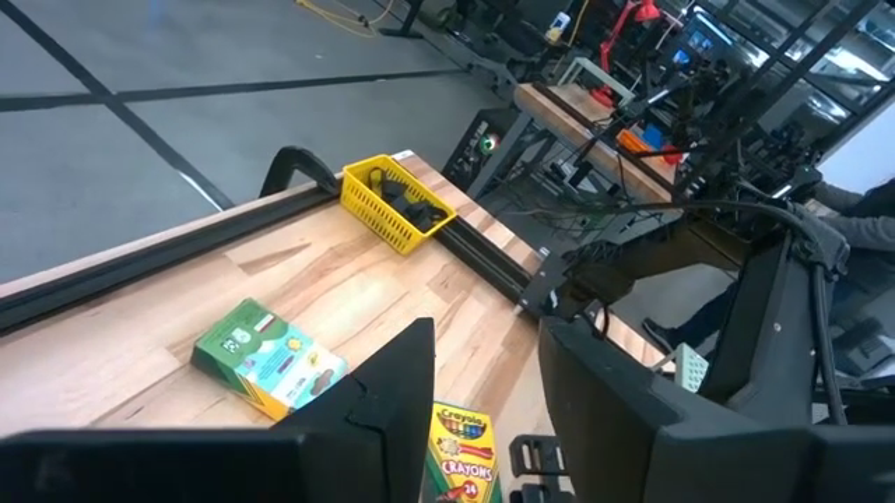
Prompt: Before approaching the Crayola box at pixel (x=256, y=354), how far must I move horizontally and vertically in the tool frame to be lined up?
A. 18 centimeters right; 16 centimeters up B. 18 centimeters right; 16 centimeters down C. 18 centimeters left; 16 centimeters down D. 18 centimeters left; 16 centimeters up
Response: C

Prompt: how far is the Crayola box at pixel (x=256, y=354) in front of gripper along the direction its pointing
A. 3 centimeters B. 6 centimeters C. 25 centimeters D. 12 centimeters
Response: C

